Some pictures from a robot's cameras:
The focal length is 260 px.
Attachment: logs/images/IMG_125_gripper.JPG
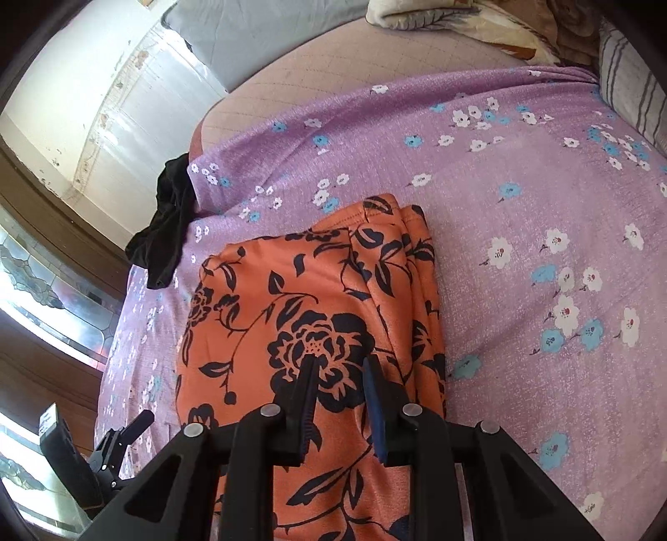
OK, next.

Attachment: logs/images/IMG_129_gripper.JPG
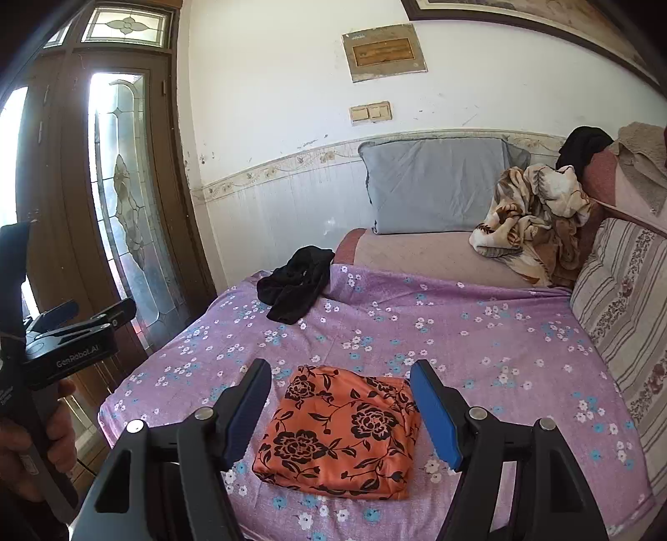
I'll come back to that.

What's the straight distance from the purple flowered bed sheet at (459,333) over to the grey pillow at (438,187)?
~52.1 centimetres
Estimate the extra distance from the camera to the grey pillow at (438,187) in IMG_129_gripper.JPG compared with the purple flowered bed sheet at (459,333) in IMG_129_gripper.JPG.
~19.2 centimetres
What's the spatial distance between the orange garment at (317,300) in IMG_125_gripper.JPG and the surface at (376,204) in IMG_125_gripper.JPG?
~9.5 centimetres
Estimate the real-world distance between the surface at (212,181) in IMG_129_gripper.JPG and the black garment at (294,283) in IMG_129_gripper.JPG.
~87.0 centimetres
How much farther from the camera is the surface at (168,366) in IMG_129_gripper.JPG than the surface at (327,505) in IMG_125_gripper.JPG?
55.6 centimetres
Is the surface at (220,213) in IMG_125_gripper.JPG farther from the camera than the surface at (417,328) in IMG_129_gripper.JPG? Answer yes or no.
no
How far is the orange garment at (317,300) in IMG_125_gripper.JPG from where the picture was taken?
~17.1 centimetres
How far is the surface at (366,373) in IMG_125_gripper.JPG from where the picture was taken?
~11.2 centimetres
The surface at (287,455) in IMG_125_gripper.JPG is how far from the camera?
~6.5 centimetres
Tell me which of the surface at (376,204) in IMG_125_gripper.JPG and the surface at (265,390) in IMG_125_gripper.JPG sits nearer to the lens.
the surface at (265,390) in IMG_125_gripper.JPG
